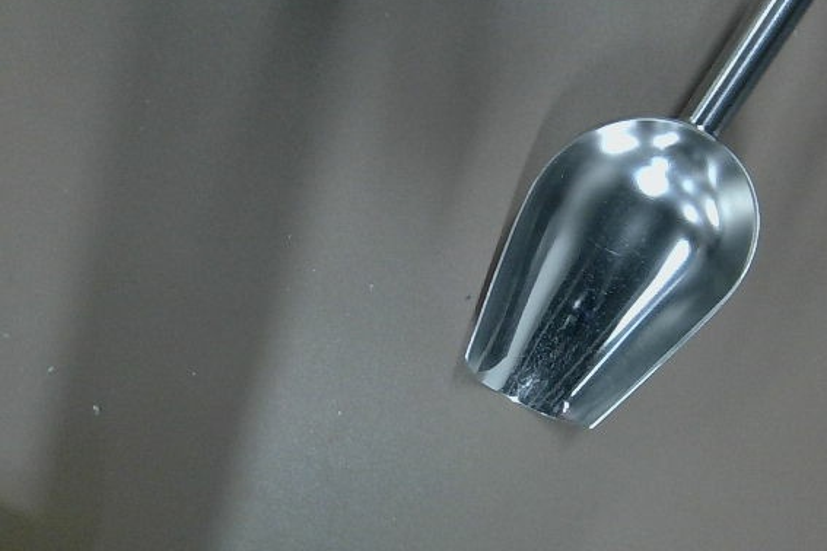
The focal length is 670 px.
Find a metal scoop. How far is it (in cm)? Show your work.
Location: (630, 244)
Edges: (620, 121), (752, 253)
Span in pixels = √((752 − 620)² + (253 − 121)²) = 187 px
True span ≈ 7.9 cm
Distance = focal length × true span / span in pixels = 670 × 7.9 / 187 = 28.3 cm
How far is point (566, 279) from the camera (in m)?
0.301
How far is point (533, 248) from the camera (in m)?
0.296
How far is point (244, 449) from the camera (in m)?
0.328
